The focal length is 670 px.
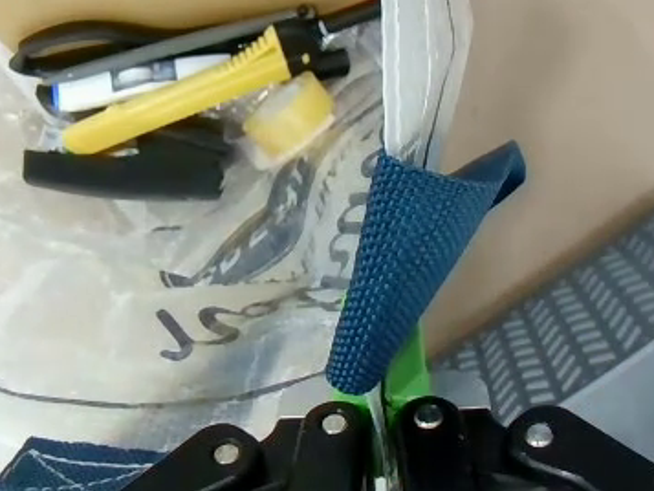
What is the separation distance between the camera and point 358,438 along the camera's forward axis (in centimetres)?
10.8

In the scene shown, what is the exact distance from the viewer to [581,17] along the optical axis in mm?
346

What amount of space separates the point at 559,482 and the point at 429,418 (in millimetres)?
26

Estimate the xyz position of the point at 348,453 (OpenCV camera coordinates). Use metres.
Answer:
(0.004, 0.034, 0.104)

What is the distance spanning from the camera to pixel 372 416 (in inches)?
4.59

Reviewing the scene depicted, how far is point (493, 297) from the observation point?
1.290 feet

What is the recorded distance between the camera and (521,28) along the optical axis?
13.79 inches

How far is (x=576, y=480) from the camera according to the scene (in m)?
0.091

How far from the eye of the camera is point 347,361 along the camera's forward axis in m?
0.122

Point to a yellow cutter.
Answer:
[185, 101]

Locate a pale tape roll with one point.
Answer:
(284, 118)

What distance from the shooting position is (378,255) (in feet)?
0.385

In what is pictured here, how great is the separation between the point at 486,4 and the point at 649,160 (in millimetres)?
137

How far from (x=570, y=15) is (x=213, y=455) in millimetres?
333

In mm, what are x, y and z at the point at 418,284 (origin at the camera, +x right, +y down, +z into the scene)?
(17, 7, 120)

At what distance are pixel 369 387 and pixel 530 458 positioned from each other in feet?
0.116
